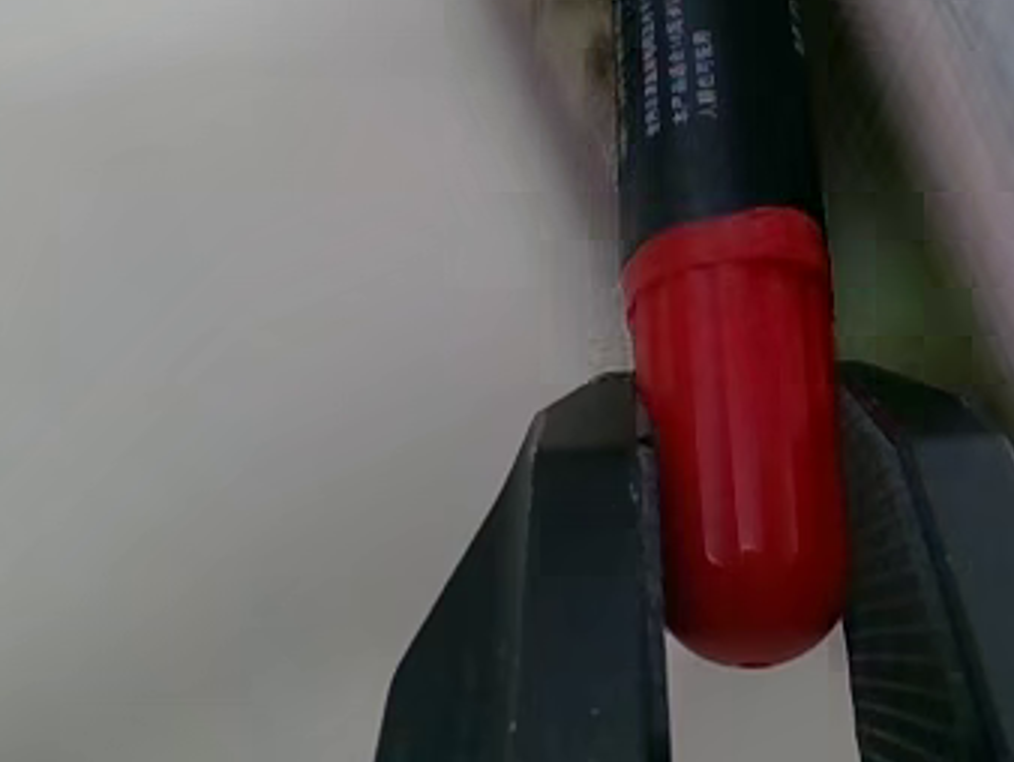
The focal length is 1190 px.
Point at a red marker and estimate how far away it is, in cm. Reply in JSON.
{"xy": [727, 259], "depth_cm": 9.3}
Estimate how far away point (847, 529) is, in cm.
8.8
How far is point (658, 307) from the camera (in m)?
0.094
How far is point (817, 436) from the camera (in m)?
0.089
